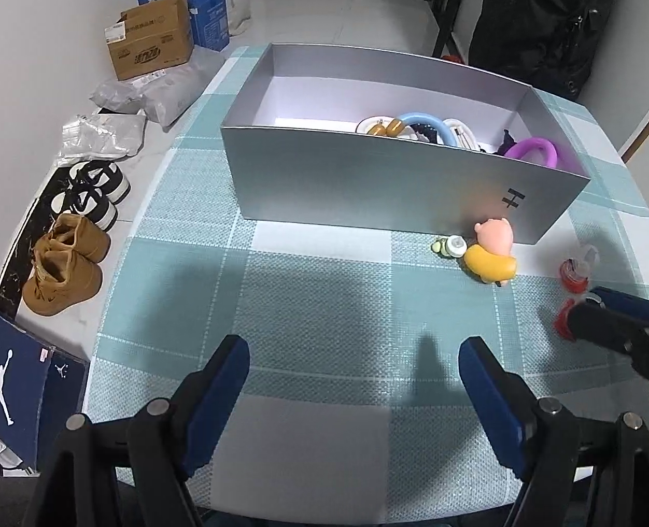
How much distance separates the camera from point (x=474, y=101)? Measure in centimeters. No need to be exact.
18 centimeters.
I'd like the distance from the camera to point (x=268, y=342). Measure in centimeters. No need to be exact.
14 centimeters.
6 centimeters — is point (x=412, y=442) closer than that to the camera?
No.
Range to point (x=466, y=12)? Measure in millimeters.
902 millimeters.
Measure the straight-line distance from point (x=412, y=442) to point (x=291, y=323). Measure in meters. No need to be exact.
0.08 meters.
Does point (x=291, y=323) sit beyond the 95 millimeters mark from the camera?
Yes.
